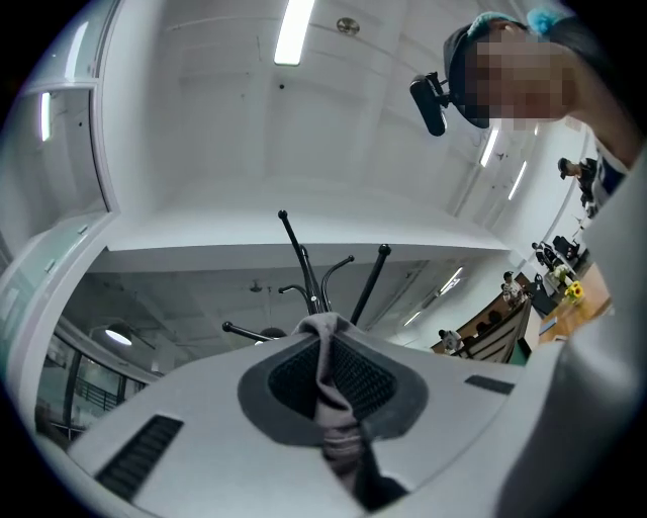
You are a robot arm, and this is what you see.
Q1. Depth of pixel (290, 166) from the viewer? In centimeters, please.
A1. 177.8 cm

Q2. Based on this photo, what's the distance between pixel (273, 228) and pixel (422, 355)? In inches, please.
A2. 42.5 in

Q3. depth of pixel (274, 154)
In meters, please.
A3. 1.622 m

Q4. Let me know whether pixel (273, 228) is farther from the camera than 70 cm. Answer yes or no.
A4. yes

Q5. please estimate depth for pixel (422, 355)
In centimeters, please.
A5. 6.2 cm

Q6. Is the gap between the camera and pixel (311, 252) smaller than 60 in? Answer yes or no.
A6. yes

